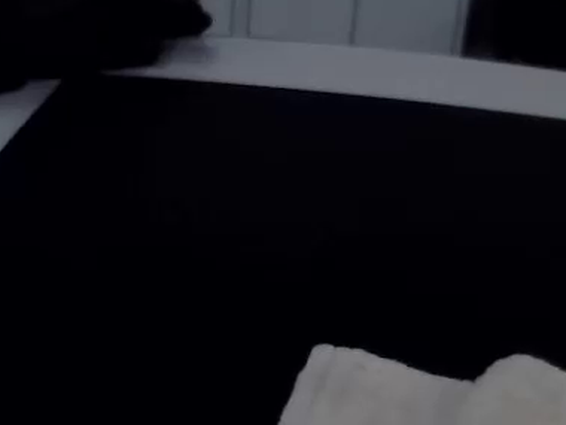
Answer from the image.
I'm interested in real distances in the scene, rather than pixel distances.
straight-line distance the spot at (471, 383) to the spot at (539, 78) - 28 inches
dist the spot at (243, 9) to the spot at (465, 114) - 108 inches
distance from camera to the spot at (425, 33) - 137 inches
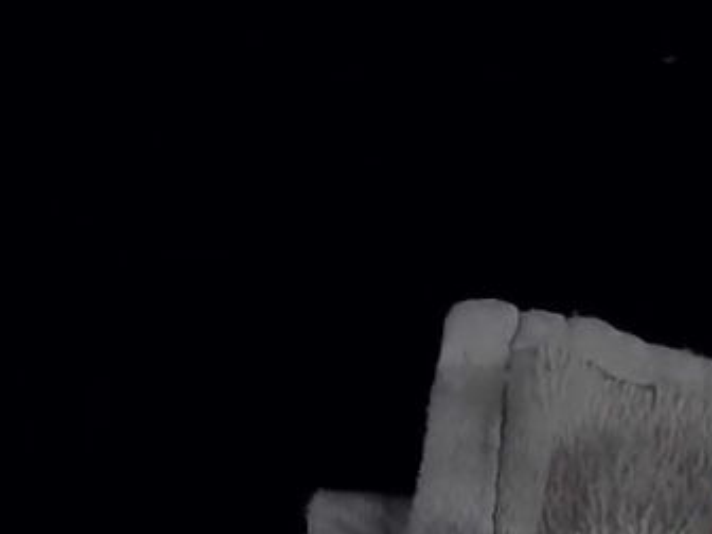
dist the spot at (501, 507) to the spot at (687, 397) - 2 inches
distance from camera to the spot at (460, 378) - 8 inches
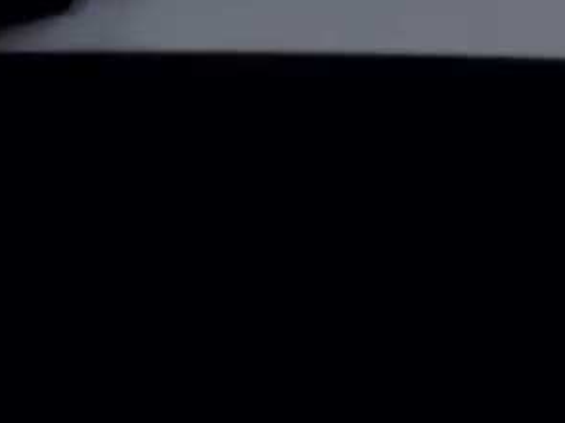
dist the spot at (326, 54) to the spot at (412, 33) - 4 inches
distance from camera to the spot at (322, 6) - 37 inches
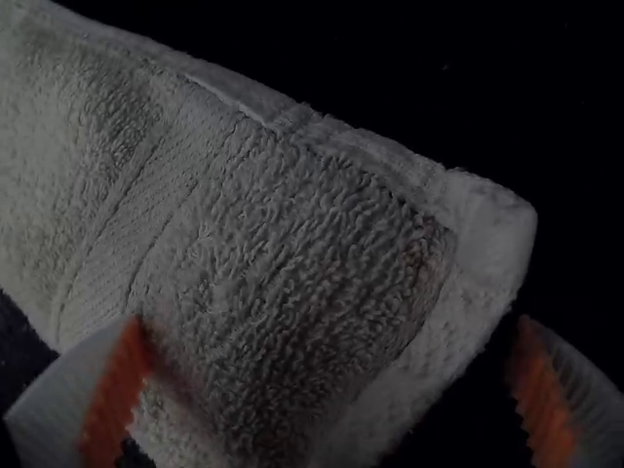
dist the spot at (28, 230) to the spot at (345, 300) - 4 inches
distance from camera to the spot at (345, 300) - 5 inches
